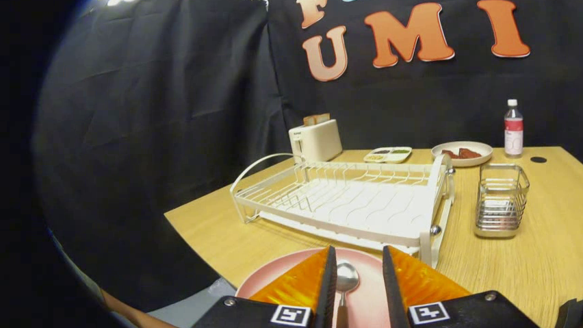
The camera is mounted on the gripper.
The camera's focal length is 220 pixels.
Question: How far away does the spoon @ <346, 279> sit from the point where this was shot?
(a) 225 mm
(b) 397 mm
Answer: a

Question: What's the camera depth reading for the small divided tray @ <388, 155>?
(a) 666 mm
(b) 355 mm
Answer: a

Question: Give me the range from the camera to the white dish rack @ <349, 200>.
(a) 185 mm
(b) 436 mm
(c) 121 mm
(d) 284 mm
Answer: b

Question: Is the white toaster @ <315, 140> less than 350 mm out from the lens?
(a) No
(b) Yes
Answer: a

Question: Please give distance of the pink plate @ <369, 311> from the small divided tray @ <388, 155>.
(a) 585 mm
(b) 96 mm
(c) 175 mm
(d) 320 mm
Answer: a

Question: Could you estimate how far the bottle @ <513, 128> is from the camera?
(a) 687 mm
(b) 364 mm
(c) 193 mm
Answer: b

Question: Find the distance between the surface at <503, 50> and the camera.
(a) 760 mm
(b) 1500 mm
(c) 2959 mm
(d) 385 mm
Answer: d

